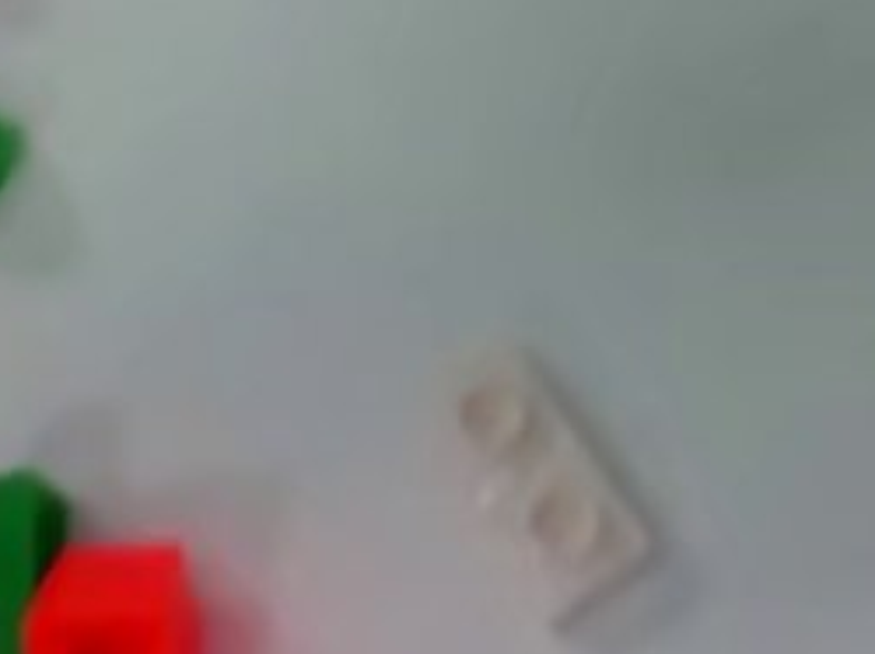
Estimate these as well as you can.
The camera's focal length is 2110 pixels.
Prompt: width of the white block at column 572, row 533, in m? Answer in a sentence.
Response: The white block at column 572, row 533 is approximately 0.016 m in width.

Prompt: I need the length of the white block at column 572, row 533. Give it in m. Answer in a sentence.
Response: The span of the white block at column 572, row 533 along its longest direction is 0.034 m.

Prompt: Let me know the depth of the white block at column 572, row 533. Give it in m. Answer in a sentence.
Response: Seen from the camera, the white block at column 572, row 533 lies at a depth of 0.264 m.

